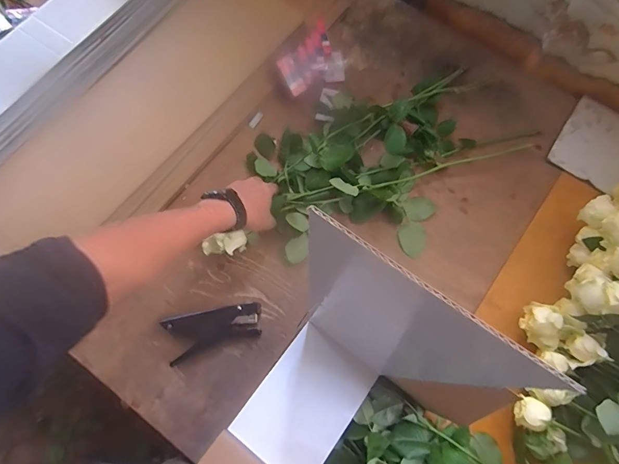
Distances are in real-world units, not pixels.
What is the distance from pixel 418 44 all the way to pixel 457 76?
0.349ft

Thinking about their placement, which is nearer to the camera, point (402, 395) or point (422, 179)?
point (402, 395)

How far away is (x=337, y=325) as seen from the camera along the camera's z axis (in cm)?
52.3

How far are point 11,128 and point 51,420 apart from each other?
1.036 m

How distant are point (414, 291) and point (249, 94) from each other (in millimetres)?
466

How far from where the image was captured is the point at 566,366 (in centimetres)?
53.6

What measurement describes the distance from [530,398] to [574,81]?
23.31 inches

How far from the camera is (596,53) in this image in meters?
0.613

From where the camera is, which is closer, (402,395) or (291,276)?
(402,395)

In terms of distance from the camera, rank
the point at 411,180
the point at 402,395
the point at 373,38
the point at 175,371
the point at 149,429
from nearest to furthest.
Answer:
the point at 402,395 → the point at 175,371 → the point at 411,180 → the point at 373,38 → the point at 149,429

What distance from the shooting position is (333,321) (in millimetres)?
523

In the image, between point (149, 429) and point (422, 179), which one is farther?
point (149, 429)

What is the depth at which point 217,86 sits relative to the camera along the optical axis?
0.744m

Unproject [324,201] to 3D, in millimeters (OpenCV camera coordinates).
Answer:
(27, -53, 647)

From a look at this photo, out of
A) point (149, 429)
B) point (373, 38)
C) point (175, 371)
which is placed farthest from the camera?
point (149, 429)

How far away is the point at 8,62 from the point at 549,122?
3.191 feet

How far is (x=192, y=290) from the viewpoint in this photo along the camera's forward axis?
0.641m

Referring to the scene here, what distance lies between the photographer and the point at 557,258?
2.001ft

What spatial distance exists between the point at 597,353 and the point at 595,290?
8.9 centimetres

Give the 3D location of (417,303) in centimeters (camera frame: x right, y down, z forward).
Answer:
(14.8, 9.8, 51.0)

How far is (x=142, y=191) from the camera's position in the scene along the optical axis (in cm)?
65.0

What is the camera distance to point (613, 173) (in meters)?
0.644

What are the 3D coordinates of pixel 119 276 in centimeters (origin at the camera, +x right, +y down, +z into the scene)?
(-18.8, 4.4, 39.4)
